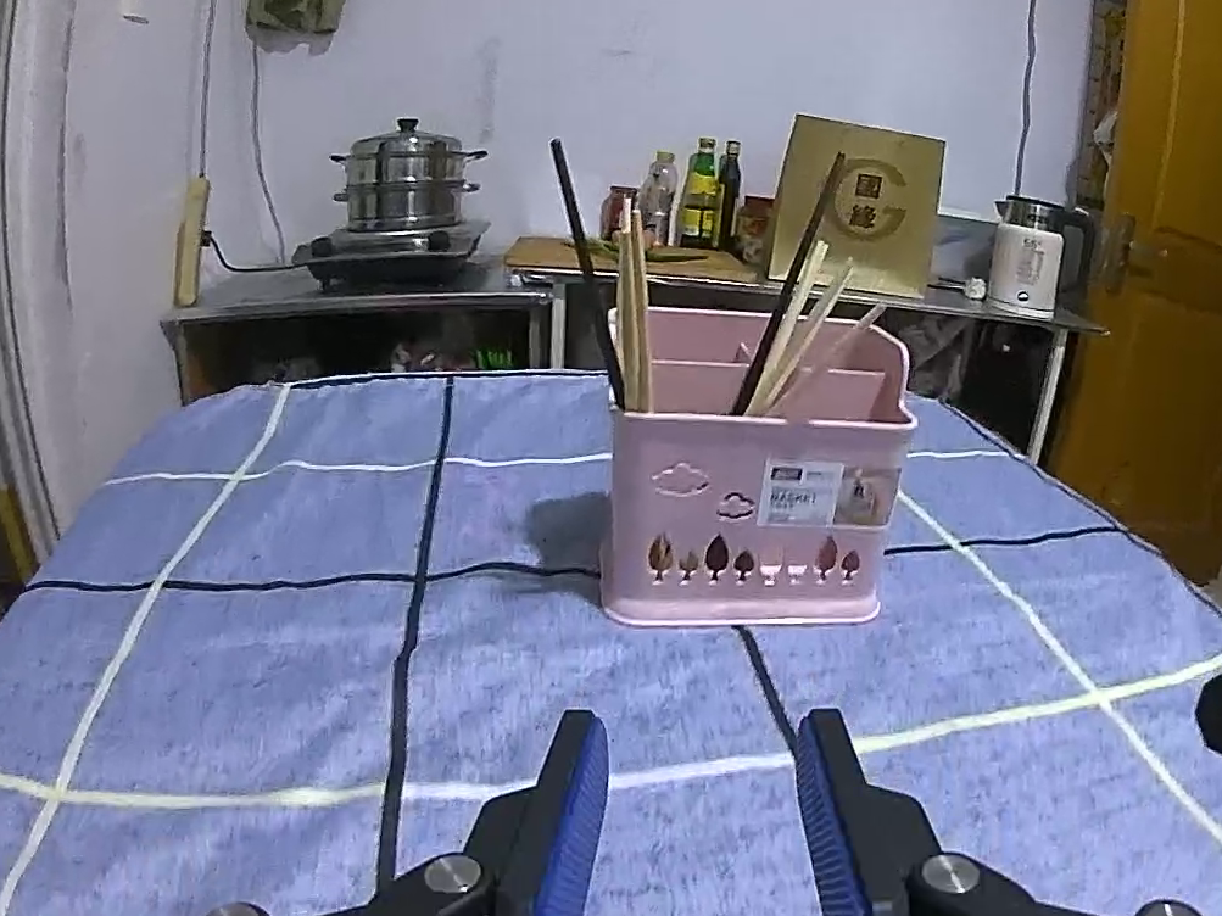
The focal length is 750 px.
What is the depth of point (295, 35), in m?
1.238
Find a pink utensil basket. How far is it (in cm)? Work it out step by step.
Position in the image: (732, 518)
Opposite edges: (612, 463), (900, 485)
Size in pixels = √((900 − 612)² + (485 − 463)²) = 289 px
Physical size ≈ 14.0 cm
Distance = focal length × physical size / size in pixels = 750 × 14.0 / 289 = 36.3 cm
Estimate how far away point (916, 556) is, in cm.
45.9
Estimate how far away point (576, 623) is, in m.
0.361
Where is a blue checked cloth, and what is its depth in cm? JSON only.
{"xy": [334, 590], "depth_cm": 36.1}
